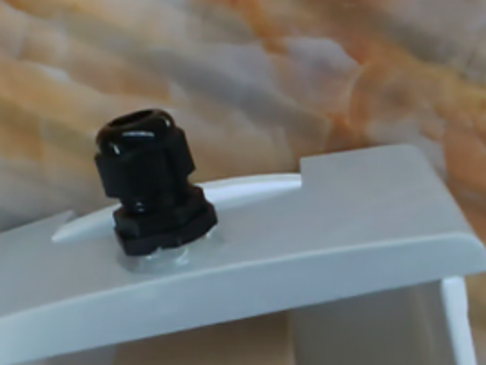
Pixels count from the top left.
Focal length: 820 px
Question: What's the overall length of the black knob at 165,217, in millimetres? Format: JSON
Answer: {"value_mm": 37}

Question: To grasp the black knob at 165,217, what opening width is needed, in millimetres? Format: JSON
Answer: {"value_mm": 24}

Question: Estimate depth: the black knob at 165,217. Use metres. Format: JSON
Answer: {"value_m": 0.220}

